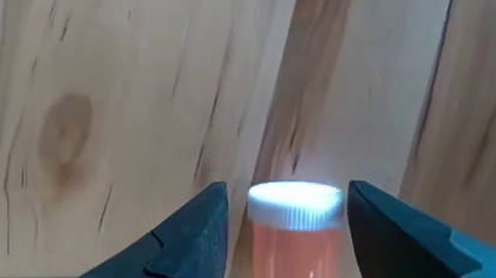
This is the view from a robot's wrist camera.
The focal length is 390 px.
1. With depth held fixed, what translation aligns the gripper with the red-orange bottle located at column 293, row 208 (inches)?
left: 0.0, then down: 0.1
